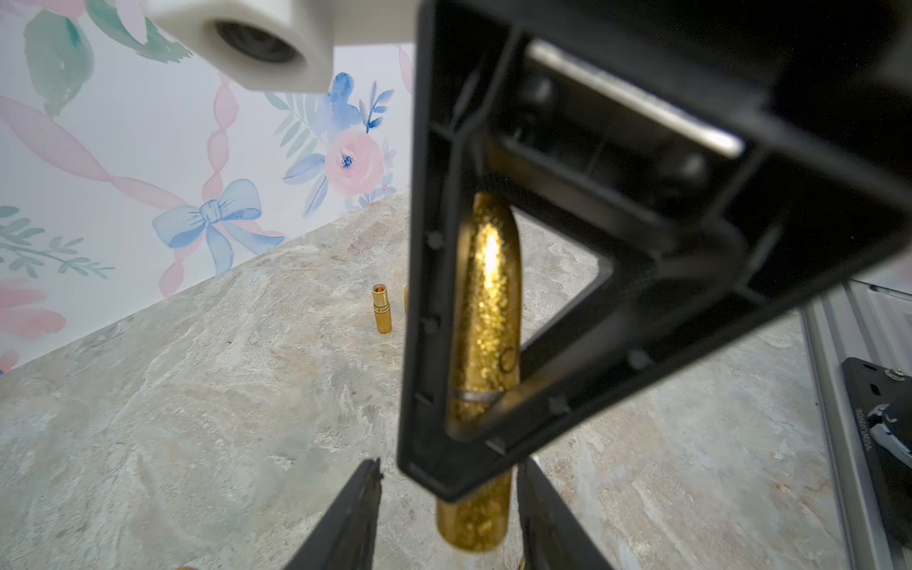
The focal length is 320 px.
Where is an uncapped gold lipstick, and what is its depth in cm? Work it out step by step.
Position in the image: (381, 308)
Opposite edges: (379, 284), (384, 333)
Apparent span = √((384 - 379)² + (333 - 284)²) = 49 px
Physical span ≈ 5.9 cm
Distance from the camera = focal length · physical span / apparent span = 320 · 5.9 / 49 = 38.5 cm
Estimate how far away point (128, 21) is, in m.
0.348
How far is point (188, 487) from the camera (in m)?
0.258
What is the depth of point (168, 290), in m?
0.457
